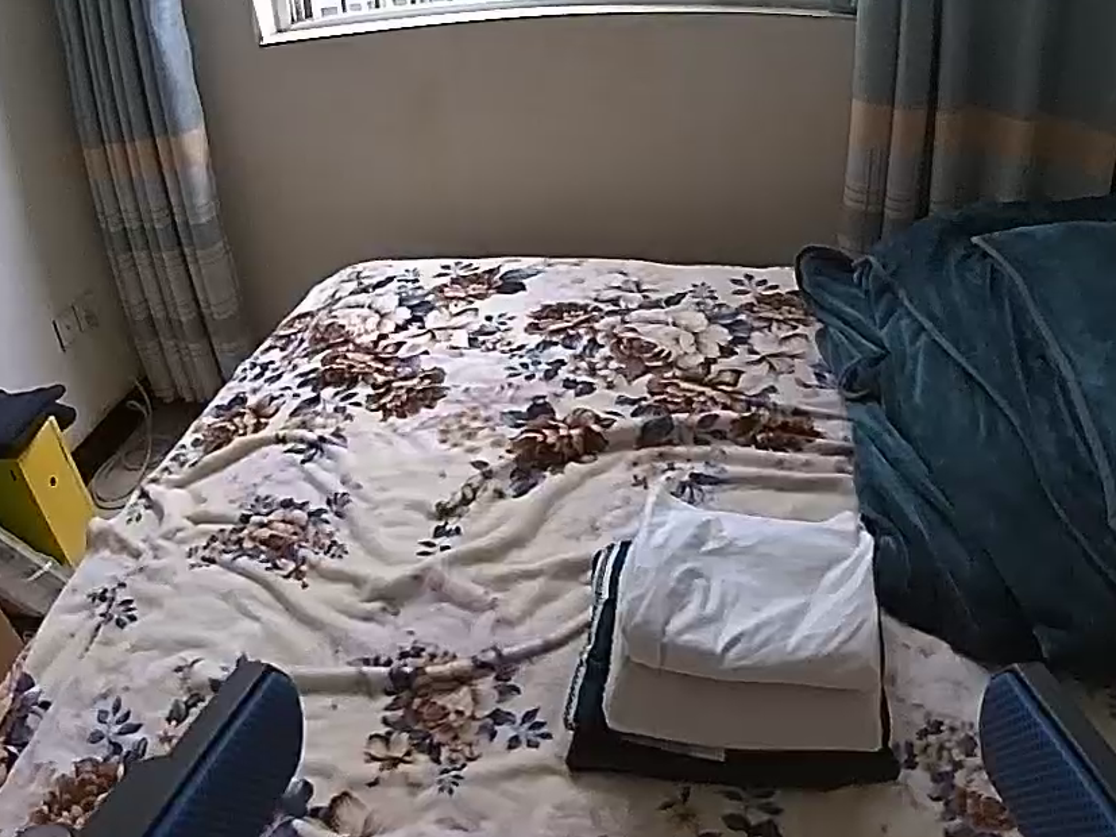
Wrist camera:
Ignore everything else; how wide is the white garment located at 722,594? Use a full sentence.
The real-world width of the white garment located at 722,594 is close to 8.5 in.
What's the camera depth reading for the white garment located at 722,594? Use a full sentence.
The camera is separated from the white garment located at 722,594 by 26.4 in.
distance camera the yellow box located at 33,490
Use a full sentence.
Measured from the camera, the yellow box located at 33,490 is 47.0 in away.
